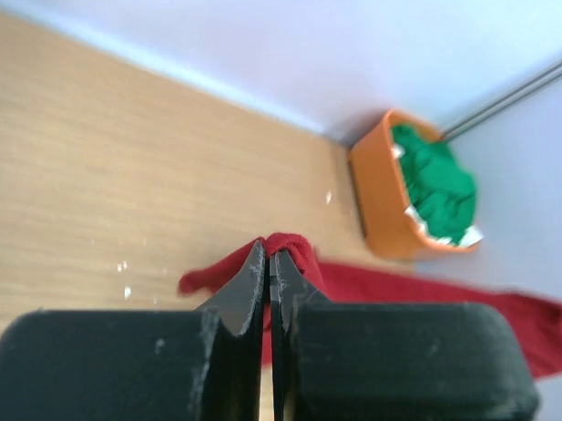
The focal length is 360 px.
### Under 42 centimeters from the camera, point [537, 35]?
no

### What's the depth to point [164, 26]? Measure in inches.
27.5 inches

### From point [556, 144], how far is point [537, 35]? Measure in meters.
0.242 meters

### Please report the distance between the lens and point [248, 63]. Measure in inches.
31.1 inches

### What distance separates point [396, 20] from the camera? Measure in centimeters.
71.0 centimeters

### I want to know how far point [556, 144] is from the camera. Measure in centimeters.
81.5 centimeters

